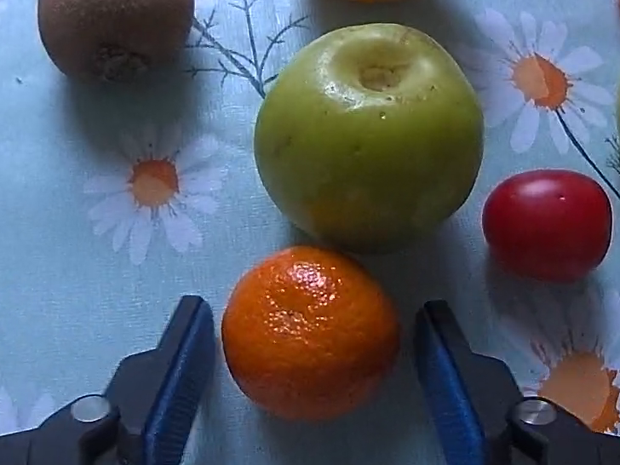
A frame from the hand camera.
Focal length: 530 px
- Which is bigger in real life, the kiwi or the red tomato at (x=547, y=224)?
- The kiwi
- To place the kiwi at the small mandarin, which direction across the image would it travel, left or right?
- Right
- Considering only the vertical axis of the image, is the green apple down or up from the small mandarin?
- Up
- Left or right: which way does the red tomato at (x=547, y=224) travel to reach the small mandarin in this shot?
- Left
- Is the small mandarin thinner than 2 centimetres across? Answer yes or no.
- No
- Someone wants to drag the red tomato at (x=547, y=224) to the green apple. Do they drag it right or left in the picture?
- Left
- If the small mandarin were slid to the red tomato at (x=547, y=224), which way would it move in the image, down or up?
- Up
